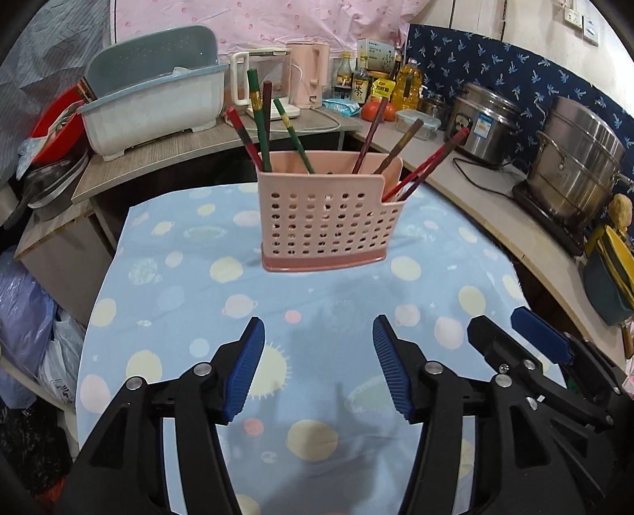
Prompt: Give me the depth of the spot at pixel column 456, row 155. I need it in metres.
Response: approx. 0.678 metres

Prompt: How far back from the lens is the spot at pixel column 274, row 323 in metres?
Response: approx. 0.281 metres

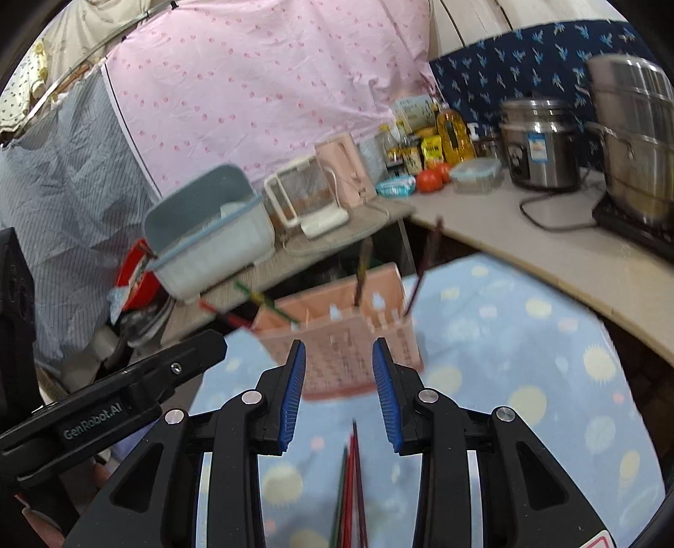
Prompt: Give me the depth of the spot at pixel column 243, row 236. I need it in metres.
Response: approx. 0.673 metres

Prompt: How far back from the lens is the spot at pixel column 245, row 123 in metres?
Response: approx. 0.757 metres

